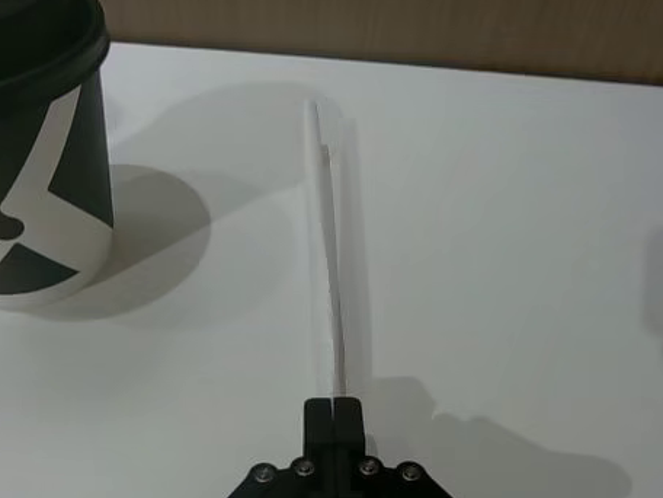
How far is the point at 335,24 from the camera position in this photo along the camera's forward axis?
1.170 feet

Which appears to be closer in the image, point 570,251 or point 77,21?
point 77,21

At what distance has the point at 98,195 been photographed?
20.1cm

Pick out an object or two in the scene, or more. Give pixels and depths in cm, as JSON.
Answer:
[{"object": "straw", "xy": [329, 254], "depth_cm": 24.0}]

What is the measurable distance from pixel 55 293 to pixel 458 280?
160 millimetres

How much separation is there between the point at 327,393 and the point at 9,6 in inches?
5.90

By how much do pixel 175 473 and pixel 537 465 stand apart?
116 mm

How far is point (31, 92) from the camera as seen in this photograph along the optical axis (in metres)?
0.148

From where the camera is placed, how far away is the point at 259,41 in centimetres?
36.6

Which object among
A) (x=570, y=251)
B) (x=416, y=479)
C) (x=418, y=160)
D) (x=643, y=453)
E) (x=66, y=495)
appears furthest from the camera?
(x=418, y=160)

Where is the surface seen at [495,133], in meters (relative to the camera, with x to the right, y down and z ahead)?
(0.089, -0.063, 0.323)

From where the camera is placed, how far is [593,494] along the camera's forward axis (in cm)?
18.1

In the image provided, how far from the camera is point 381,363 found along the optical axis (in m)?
0.209

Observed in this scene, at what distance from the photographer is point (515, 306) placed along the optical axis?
0.234 metres

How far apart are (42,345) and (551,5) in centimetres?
32.4

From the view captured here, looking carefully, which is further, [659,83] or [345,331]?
[659,83]

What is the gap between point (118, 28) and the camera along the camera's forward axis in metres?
0.361

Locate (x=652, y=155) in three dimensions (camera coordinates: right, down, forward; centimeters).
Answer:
(17.3, -5.1, 32.3)
